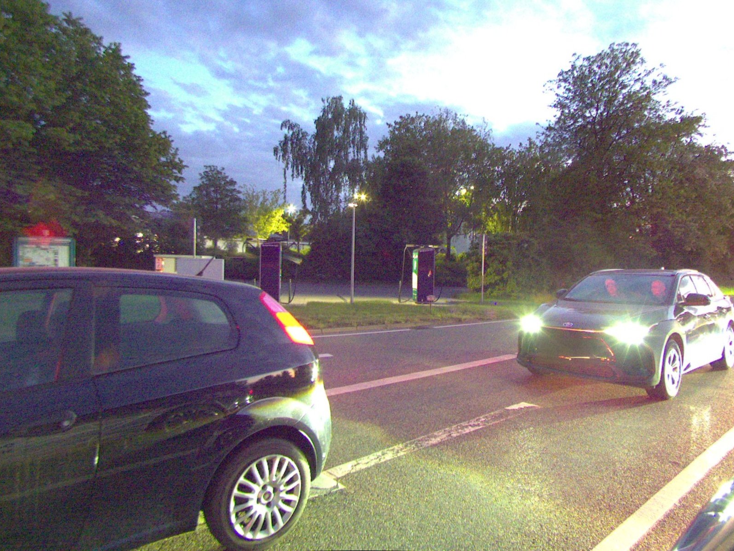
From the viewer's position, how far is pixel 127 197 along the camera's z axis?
2145 centimetres

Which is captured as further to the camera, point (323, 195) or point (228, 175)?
point (228, 175)

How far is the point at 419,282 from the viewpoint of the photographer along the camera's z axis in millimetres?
18555

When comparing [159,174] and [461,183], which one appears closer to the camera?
[159,174]

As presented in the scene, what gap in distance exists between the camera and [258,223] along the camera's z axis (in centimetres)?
6946

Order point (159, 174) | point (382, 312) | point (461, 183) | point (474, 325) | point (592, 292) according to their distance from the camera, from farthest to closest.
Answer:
point (461, 183) → point (159, 174) → point (382, 312) → point (474, 325) → point (592, 292)

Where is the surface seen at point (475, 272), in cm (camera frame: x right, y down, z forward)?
(569, -18, 2401)

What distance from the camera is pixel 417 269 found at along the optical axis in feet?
61.1

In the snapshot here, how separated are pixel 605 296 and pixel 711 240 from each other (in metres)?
37.1

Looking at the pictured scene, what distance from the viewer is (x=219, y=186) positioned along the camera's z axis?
45.6 m

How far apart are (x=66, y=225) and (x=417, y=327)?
56.3ft

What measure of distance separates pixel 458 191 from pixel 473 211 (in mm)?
2667

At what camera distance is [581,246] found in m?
27.6

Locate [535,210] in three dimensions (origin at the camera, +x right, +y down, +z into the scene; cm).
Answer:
(1984, -737, 5385)

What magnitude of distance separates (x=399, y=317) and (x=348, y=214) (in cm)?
2161

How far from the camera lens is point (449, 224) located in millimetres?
42776

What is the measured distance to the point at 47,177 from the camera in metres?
19.2

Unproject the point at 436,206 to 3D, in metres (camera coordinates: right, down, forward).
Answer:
(5.64, -5.32, 36.77)

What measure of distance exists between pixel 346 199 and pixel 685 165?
87.5ft

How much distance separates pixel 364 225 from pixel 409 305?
1919 centimetres

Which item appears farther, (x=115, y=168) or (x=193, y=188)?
(x=193, y=188)

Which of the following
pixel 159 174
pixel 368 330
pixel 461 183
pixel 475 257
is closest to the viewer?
pixel 368 330

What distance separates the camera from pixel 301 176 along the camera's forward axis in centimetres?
3492
